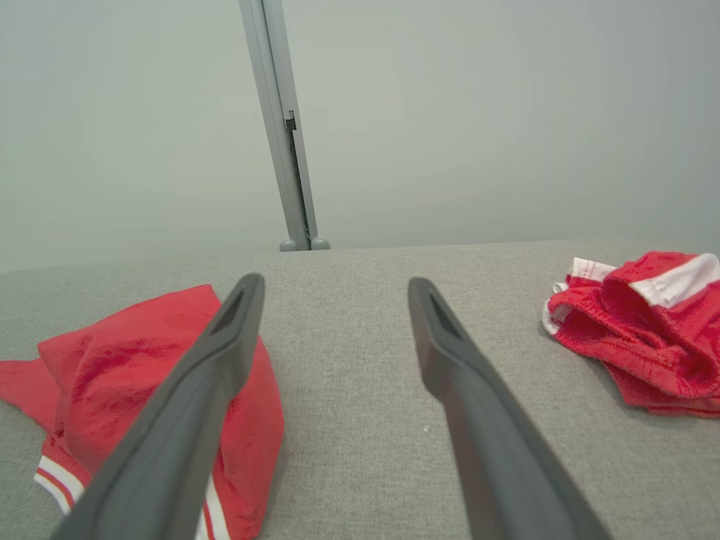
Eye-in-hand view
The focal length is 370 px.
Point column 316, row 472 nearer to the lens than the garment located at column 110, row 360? Nope.
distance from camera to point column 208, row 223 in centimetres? 76.9 cm.
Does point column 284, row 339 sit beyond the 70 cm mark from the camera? Nope.
